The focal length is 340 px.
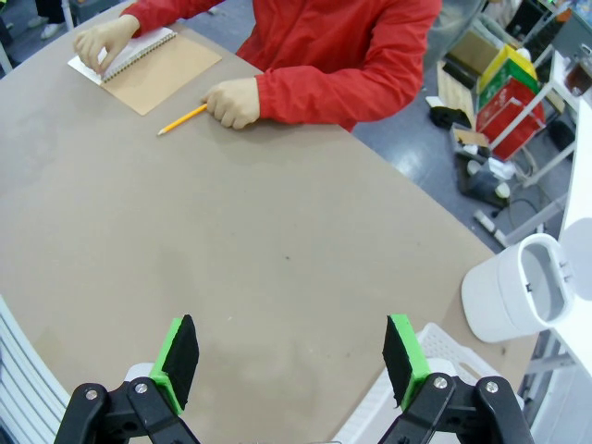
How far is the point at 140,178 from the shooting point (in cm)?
46.2

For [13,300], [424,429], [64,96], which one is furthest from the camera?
[64,96]

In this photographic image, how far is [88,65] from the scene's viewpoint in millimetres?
472

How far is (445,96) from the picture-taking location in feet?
6.831

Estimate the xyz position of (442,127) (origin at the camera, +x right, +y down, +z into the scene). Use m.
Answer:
(0.936, -0.665, 1.939)

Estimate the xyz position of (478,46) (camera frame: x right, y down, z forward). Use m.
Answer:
(1.444, -1.460, 2.096)

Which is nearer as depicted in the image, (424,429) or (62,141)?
(424,429)

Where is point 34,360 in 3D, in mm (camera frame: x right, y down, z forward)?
(-352, 174, 329)

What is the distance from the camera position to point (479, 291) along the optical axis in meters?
0.436

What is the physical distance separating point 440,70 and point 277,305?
249.9 centimetres

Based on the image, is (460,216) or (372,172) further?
(460,216)

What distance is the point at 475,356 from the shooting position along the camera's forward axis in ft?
1.218

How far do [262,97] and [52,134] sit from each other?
378 mm

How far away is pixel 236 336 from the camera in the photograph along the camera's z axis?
1.322 feet

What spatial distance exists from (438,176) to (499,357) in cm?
149.0

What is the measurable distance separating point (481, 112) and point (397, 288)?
2.102m

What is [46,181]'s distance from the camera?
16.86 inches

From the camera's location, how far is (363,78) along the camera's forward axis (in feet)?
1.715

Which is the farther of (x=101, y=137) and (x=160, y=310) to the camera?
(x=101, y=137)

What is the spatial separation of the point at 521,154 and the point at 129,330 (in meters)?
2.612

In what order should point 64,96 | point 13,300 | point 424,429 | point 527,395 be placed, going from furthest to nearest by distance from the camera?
1. point 527,395
2. point 64,96
3. point 13,300
4. point 424,429

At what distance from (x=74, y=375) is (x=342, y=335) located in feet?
1.186

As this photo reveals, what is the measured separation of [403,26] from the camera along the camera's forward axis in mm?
494
